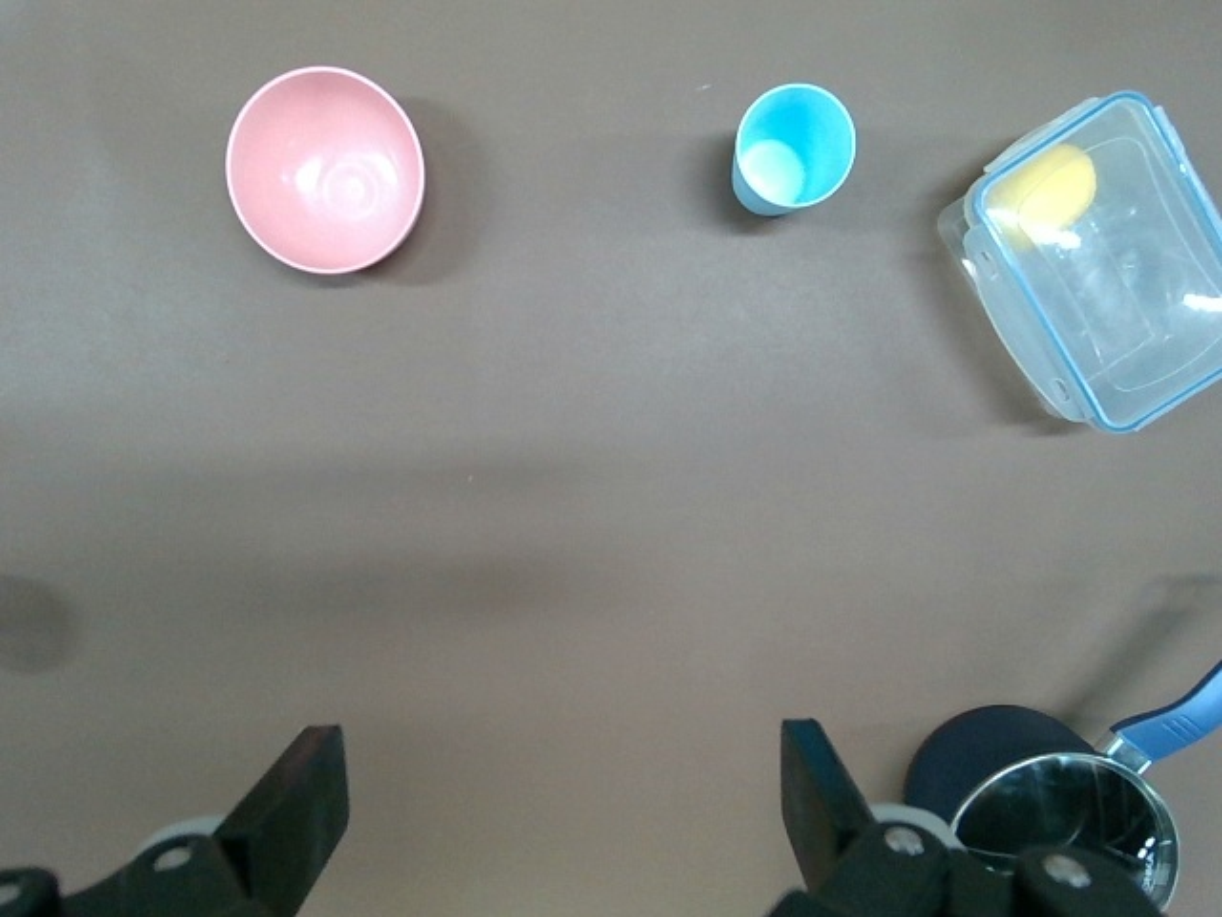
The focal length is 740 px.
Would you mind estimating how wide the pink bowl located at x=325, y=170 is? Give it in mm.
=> 132mm
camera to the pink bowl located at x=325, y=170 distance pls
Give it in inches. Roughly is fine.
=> 21in
